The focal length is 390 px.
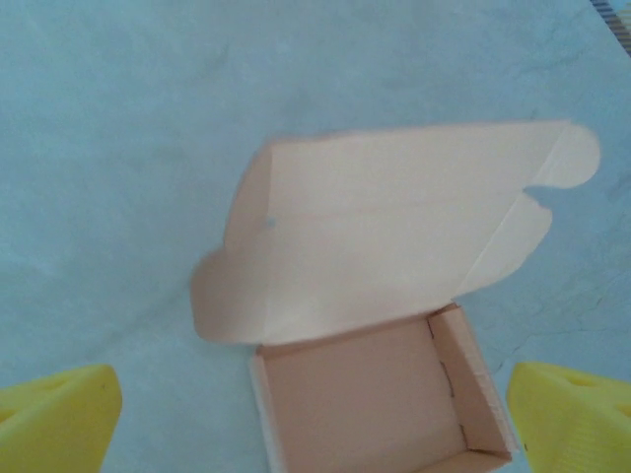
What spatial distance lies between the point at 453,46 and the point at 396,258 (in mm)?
353

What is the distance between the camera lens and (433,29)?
449mm

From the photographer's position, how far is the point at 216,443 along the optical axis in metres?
0.242

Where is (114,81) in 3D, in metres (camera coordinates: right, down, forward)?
(-0.160, -0.128, 0.314)

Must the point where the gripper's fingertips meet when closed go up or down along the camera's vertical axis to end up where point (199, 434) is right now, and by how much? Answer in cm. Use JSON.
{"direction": "down", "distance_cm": 8.8}

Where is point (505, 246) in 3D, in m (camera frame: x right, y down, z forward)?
(0.121, 0.006, 0.239)

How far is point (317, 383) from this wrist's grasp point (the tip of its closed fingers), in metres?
0.190

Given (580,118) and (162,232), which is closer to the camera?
(162,232)

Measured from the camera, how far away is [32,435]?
0.217 feet

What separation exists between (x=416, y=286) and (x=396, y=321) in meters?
0.067

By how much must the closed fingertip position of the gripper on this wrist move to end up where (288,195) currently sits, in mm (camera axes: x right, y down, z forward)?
(-9, -52, 63)

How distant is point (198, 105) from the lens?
32.7cm

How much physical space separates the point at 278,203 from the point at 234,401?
160 mm

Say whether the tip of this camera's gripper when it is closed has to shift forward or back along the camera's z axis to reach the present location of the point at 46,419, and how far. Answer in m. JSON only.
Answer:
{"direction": "back", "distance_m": 0.023}

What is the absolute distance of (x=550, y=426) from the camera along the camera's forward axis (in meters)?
0.079

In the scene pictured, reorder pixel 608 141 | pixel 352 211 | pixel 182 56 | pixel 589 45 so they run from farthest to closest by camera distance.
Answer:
pixel 589 45 > pixel 608 141 > pixel 182 56 > pixel 352 211

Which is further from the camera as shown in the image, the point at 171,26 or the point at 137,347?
the point at 171,26

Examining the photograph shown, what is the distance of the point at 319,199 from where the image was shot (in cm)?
16.3

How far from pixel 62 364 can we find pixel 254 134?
21.9 cm

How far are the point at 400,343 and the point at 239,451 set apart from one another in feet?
0.454

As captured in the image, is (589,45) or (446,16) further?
(589,45)

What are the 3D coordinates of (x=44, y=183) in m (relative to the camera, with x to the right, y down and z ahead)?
(-0.187, -0.038, 0.270)

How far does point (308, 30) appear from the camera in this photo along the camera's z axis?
1.292ft

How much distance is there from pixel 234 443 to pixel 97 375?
18.9 centimetres

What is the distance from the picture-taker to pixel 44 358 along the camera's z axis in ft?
0.767

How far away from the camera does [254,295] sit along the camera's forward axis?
0.193 meters

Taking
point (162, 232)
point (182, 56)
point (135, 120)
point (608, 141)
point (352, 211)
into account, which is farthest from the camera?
point (608, 141)
